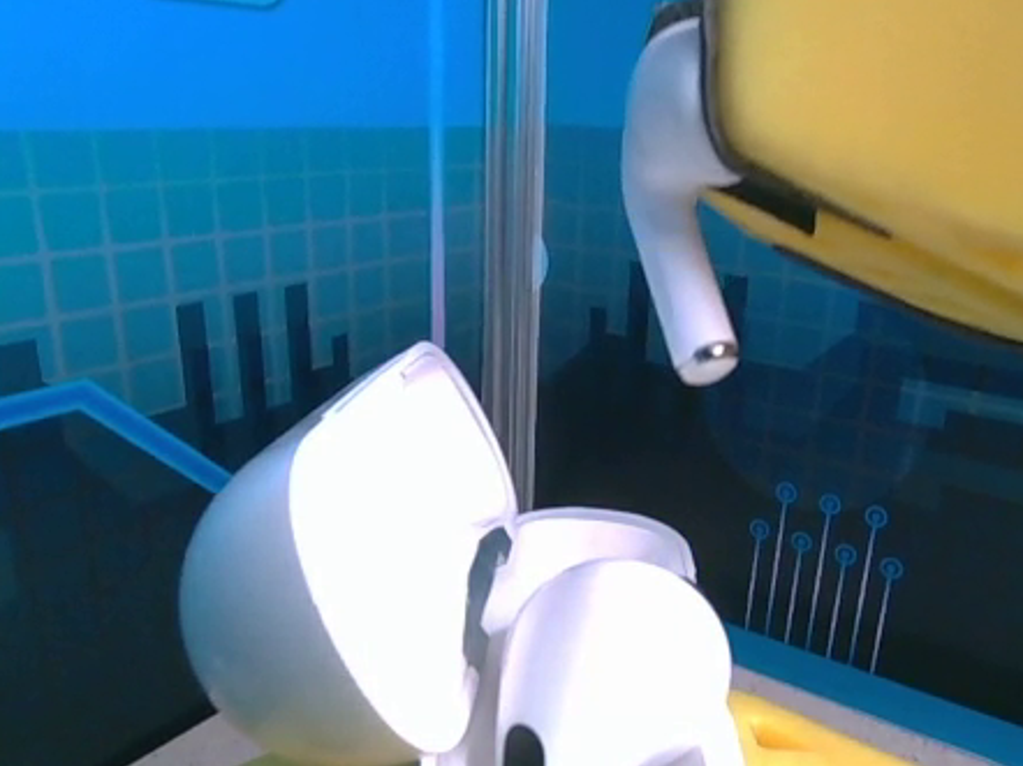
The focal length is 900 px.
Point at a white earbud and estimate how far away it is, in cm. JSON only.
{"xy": [616, 660], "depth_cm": 5.6}
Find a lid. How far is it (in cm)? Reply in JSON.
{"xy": [401, 477], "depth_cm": 6.5}
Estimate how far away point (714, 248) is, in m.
0.717
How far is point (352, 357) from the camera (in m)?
0.699
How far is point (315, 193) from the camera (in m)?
0.637
